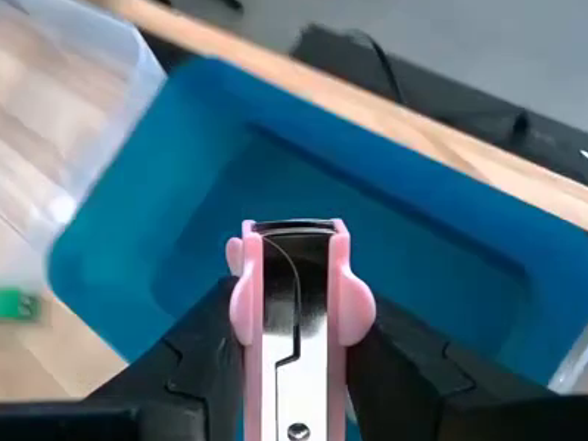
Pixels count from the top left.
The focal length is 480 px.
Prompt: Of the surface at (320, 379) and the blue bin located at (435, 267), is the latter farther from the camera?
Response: Yes

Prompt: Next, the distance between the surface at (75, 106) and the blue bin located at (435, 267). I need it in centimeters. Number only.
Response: 24.6

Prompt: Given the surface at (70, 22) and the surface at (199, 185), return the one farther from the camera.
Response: surface at (70, 22)

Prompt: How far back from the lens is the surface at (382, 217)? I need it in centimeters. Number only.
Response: 22.7

